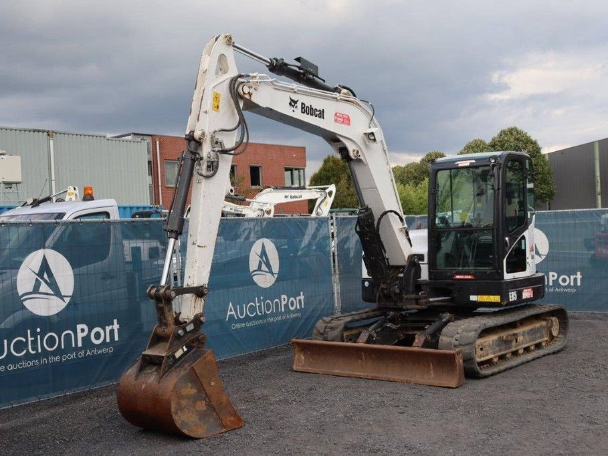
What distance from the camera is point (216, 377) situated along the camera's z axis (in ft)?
20.3

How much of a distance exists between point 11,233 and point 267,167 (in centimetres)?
3473

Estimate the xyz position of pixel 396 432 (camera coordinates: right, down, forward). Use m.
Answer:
(0.86, 1.91, 6.16)

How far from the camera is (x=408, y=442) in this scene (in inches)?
231

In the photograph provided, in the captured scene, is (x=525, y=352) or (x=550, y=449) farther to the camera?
(x=525, y=352)

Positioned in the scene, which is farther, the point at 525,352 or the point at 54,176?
the point at 54,176

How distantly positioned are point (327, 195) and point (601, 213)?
29.6 ft

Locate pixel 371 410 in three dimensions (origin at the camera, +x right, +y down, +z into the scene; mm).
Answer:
(711, 1918, 6944)

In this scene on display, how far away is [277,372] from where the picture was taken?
8.96 meters

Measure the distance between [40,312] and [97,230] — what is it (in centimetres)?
129

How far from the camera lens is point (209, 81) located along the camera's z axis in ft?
22.3

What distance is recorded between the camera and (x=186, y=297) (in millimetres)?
6400

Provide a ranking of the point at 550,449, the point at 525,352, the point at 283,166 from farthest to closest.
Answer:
the point at 283,166
the point at 525,352
the point at 550,449

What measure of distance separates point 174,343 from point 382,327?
3938mm

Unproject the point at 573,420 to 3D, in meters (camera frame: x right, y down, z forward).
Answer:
(2.58, 1.84, 6.30)

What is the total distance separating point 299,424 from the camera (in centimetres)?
650

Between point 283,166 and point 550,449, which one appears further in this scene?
point 283,166

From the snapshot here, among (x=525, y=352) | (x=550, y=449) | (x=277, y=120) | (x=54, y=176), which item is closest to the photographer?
(x=550, y=449)

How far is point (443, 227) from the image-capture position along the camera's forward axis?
923 cm

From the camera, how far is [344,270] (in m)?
12.2

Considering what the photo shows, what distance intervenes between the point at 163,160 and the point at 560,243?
27197mm

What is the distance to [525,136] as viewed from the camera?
54.8 metres

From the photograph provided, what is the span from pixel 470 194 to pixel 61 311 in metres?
5.55
